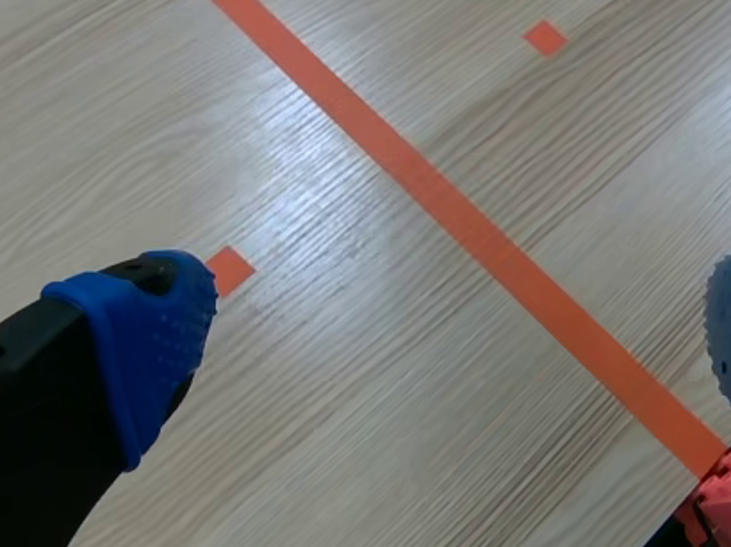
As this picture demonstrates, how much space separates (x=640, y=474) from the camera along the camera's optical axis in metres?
0.289

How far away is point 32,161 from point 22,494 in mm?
317

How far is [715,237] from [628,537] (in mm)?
148

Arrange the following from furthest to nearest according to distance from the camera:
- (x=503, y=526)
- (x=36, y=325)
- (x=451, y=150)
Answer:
(x=451, y=150) → (x=503, y=526) → (x=36, y=325)

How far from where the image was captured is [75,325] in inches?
3.44

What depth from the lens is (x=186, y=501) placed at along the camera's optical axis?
11.53 inches

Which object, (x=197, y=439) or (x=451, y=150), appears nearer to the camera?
(x=197, y=439)

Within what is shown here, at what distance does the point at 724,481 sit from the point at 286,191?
0.758 feet

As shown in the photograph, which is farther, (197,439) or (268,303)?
(268,303)

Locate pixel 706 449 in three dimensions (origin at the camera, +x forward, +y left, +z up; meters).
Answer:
(0.291, -0.145, -0.075)

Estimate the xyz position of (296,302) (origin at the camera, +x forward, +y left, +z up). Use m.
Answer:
(0.324, 0.031, -0.013)

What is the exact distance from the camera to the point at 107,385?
9.5 centimetres

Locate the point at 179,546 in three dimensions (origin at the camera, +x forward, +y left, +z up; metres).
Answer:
(0.286, 0.074, -0.109)

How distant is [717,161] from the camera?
0.346 m

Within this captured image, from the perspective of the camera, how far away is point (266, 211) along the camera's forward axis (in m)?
0.343

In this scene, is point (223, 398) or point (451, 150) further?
point (451, 150)

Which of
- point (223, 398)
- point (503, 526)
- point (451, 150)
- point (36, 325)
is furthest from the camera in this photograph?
point (451, 150)

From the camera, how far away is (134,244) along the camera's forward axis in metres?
0.339

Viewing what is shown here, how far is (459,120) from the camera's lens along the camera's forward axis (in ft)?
1.182

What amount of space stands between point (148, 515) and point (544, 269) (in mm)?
202

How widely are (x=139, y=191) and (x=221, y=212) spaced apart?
0.043 metres

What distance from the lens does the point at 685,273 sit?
1.060ft

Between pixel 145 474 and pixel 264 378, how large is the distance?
0.062m
